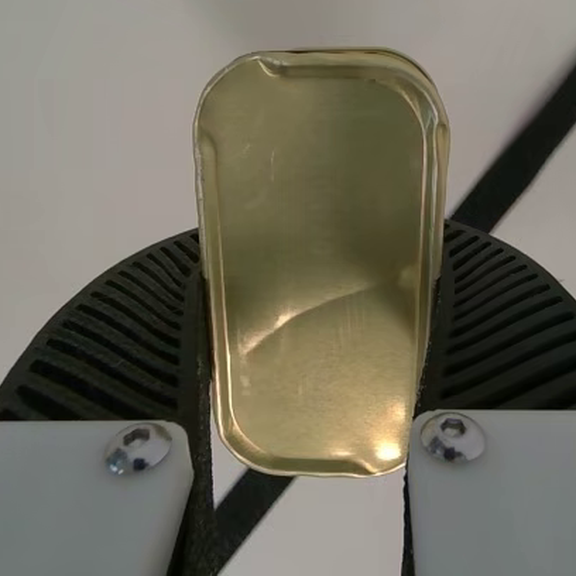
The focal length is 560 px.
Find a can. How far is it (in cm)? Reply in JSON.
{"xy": [321, 153], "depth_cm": 10.0}
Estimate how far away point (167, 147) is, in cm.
24.9
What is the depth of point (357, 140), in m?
0.099
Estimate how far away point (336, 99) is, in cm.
9.8
